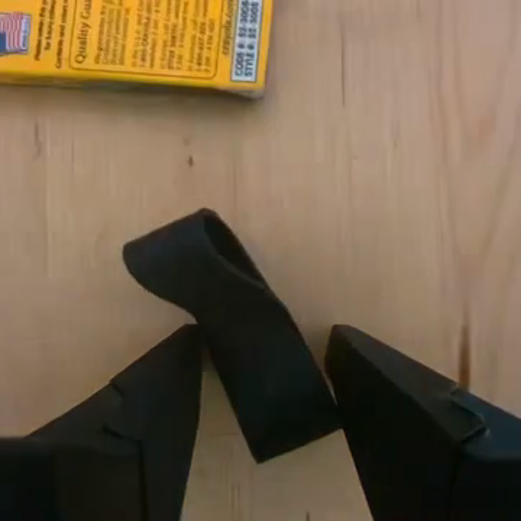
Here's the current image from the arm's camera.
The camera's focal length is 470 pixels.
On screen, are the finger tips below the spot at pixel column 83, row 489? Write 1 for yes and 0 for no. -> 0
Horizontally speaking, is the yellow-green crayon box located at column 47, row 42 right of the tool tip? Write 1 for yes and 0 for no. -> 0
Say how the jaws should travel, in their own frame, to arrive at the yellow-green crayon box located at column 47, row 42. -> left: 0.048 m, then up: 0.066 m, then forward: 0.014 m
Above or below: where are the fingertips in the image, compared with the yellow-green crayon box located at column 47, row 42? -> below
